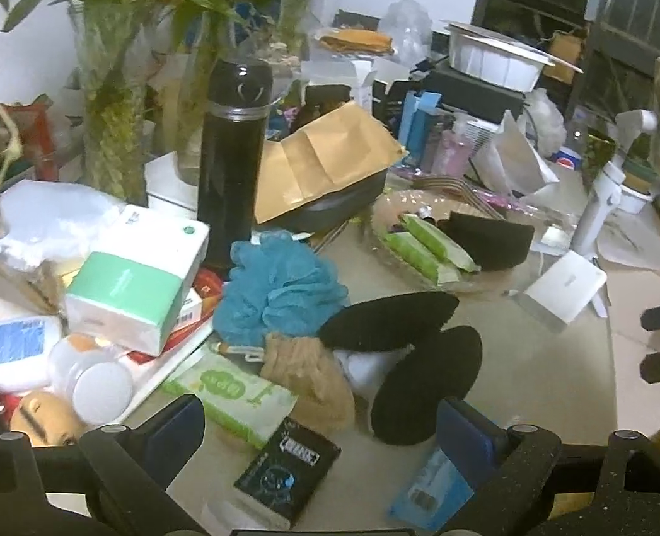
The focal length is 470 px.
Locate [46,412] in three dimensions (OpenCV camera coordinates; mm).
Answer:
(-201, 100, 277)

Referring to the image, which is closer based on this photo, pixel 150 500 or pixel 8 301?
pixel 150 500

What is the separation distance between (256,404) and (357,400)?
9.0 cm

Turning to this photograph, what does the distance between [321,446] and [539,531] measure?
0.945 ft

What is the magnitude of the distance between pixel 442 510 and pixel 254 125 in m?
0.375

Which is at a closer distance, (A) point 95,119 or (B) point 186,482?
(B) point 186,482

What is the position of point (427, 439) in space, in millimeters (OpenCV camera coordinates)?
(86, 149, 383)

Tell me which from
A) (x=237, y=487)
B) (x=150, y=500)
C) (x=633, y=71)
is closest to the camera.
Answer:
(x=150, y=500)

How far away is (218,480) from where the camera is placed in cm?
31.9

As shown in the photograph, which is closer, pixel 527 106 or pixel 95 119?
pixel 95 119

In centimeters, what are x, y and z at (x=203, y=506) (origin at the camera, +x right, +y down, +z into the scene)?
(-9.1, 17.0, 29.7)

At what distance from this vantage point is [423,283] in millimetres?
573

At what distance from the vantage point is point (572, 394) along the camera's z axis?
467 millimetres

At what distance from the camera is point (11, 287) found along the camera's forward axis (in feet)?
1.188

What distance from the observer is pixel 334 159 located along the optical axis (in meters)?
0.575

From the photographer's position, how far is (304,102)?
0.745 metres

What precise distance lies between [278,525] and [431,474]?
0.429ft

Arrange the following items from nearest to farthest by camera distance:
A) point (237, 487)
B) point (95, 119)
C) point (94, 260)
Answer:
point (237, 487) < point (94, 260) < point (95, 119)

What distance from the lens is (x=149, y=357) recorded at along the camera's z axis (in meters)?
0.382

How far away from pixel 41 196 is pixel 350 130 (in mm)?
387

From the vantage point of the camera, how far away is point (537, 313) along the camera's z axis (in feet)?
1.869

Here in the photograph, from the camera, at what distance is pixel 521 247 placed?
2.027 ft

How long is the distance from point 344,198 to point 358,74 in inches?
11.52
